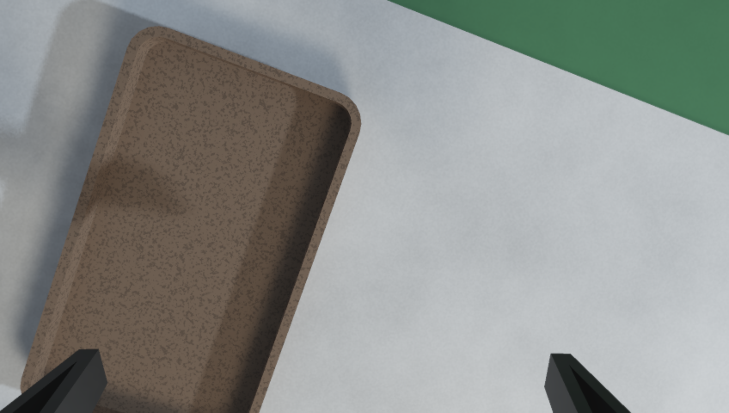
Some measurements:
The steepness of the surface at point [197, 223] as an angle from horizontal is 0°.
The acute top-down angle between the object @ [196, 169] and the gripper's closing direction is 70°.
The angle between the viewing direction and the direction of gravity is 8°.
